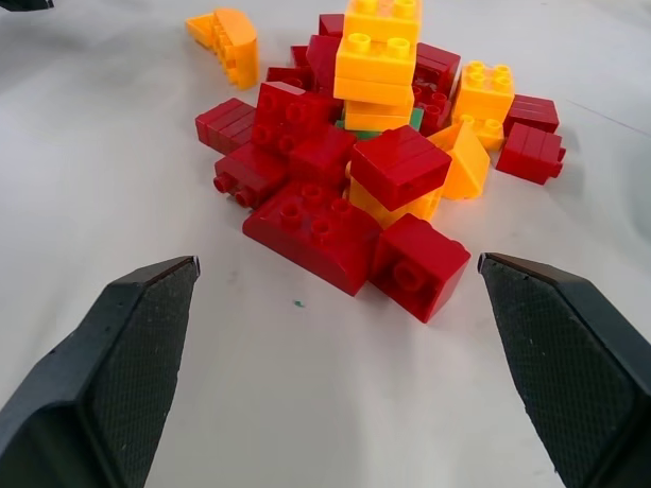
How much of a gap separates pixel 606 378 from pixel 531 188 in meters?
0.194

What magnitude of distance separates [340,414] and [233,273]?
0.248ft

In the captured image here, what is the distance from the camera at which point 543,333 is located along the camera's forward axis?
0.253 feet

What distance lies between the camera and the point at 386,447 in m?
0.145

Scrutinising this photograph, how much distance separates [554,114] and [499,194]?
0.249 feet

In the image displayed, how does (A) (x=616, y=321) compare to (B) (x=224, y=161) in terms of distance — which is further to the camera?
(B) (x=224, y=161)

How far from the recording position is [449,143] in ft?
0.691

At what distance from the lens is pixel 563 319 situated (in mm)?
71

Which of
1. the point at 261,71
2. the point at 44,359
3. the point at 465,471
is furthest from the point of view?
the point at 261,71

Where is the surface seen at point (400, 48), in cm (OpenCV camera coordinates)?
(3.0, -7.8, 16.7)

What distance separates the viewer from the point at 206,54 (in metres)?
0.310

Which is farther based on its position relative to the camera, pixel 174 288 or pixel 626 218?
pixel 626 218

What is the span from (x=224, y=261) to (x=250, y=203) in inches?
1.21

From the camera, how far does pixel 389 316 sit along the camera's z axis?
176 mm

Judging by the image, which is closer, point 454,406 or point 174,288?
point 174,288

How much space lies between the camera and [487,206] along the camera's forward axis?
0.221 meters

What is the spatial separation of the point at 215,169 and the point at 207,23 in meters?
0.156

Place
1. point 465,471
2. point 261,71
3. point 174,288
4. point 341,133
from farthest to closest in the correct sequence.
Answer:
point 261,71 > point 341,133 > point 465,471 > point 174,288

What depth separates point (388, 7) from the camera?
177 mm

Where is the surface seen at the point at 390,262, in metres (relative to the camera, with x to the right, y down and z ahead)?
(0.026, 0.007, 0.166)

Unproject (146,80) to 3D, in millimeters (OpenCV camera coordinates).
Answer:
(-122, -112, 282)

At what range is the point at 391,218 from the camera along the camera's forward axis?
18.0 centimetres

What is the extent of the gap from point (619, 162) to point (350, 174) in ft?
0.610
